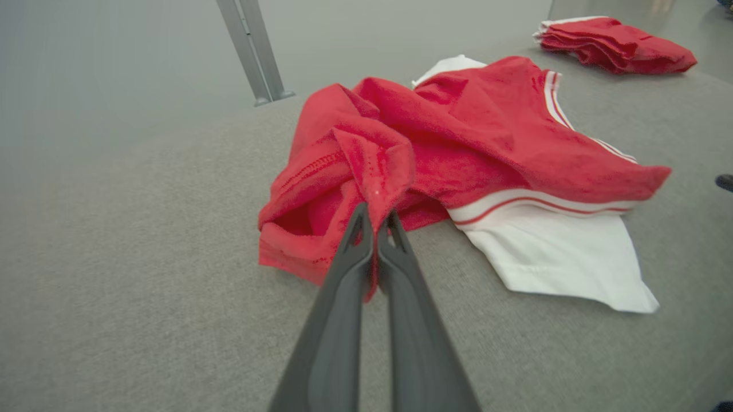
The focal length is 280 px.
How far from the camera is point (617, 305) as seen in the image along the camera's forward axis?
0.17 meters

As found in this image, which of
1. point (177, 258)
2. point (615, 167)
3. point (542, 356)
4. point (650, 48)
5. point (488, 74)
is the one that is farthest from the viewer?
point (650, 48)

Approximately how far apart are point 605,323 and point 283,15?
2.409ft

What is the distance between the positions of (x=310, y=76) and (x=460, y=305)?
69.3 centimetres

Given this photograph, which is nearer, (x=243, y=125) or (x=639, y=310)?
(x=639, y=310)

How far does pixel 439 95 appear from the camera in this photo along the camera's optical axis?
251mm

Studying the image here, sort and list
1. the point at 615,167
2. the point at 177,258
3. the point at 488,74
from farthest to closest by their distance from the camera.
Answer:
the point at 488,74 → the point at 177,258 → the point at 615,167

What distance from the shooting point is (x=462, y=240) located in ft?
0.68

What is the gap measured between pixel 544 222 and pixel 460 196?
0.222 ft

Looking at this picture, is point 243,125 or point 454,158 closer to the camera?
point 454,158

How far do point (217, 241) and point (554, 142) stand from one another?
0.30 m

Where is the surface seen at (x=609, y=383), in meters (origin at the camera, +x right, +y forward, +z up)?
(0.144, 0.154, -0.110)

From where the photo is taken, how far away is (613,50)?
336 mm

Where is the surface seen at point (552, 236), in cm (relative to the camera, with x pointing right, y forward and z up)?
(13.2, 19.4, -2.8)

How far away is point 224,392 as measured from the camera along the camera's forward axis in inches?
6.18

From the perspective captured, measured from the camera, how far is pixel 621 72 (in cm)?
35.9

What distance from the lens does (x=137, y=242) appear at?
0.23 m

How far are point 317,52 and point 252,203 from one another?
1.883 ft

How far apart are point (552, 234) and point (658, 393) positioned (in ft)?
0.36

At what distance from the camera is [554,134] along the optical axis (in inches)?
9.88

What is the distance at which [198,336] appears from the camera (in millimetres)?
177

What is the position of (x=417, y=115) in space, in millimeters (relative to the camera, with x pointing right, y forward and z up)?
(39, 209, 62)

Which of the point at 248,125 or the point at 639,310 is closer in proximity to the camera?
the point at 639,310
